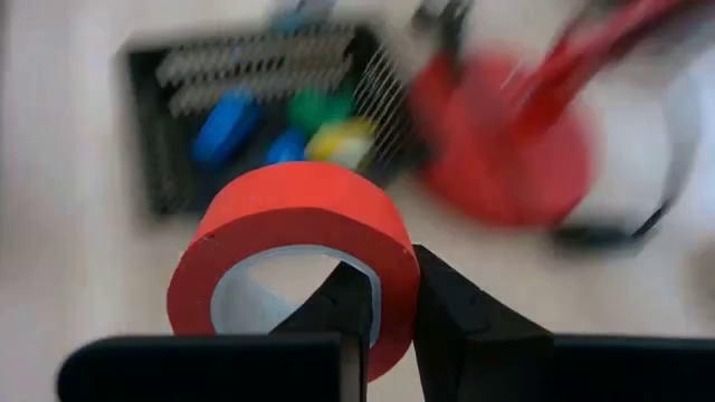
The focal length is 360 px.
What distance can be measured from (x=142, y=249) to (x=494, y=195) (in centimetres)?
21.4

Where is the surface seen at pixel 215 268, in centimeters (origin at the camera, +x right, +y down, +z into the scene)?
(-3.0, 1.5, 7.8)

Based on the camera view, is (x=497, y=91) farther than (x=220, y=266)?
Yes

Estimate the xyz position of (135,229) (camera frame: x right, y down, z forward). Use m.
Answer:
(-0.129, 0.017, 0.212)

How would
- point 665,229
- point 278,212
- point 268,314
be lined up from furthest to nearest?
point 665,229 → point 268,314 → point 278,212

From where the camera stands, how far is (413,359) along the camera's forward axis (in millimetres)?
205

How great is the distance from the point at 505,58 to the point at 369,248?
0.832ft

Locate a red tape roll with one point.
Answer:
(293, 251)

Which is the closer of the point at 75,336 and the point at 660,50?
the point at 75,336

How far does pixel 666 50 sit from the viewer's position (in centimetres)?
34.8

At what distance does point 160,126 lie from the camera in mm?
225

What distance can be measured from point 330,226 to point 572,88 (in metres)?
0.213

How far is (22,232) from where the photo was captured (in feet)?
0.665

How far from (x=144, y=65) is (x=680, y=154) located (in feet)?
1.325

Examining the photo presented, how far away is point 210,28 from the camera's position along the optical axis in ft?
0.911

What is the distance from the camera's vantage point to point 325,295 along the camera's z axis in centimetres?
7.2

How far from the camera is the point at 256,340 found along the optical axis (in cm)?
3.5

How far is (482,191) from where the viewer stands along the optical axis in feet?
0.754
